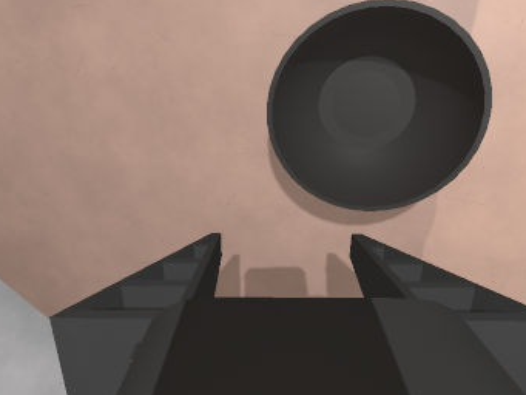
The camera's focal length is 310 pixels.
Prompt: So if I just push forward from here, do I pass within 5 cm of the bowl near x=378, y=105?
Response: No.

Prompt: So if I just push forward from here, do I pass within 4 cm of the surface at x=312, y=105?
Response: No.

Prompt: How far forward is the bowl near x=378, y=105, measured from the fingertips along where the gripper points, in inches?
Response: 2.5 in.

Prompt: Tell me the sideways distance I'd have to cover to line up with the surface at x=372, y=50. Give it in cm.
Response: Right by 5.1 cm.

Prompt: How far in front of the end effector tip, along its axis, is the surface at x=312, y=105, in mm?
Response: 69 mm.

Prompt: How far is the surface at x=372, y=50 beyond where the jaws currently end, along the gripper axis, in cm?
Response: 5.9 cm.

